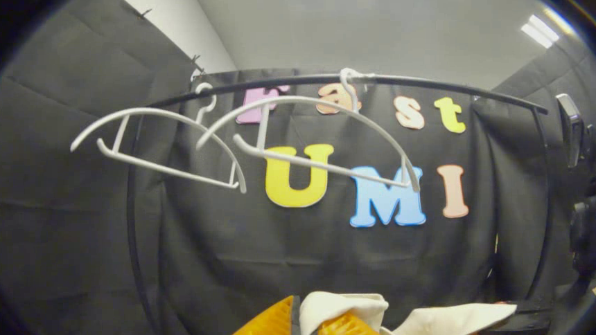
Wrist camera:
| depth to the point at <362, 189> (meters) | 0.88 |
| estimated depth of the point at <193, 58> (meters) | 1.23 |
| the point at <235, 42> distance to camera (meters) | 2.32 |
